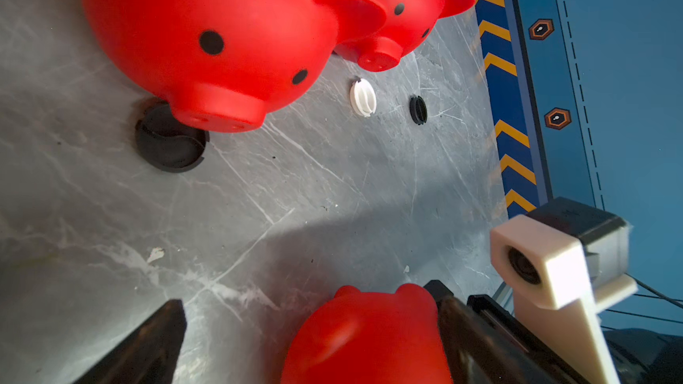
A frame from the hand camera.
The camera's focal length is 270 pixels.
Operator: The red piggy bank at <221, 15> — how much sideways and how much up or down to line up?
A: left 3 centimeters / down 9 centimeters B: right 3 centimeters / down 9 centimeters C: right 3 centimeters / up 9 centimeters D: left 3 centimeters / up 9 centimeters
Robot: D
Operator: fingertips to the red piggy bank at <221, 15>, forward component along the gripper's pointing direction only?
A: 3 centimeters B: 12 centimeters C: 4 centimeters D: 7 centimeters
Robot: A
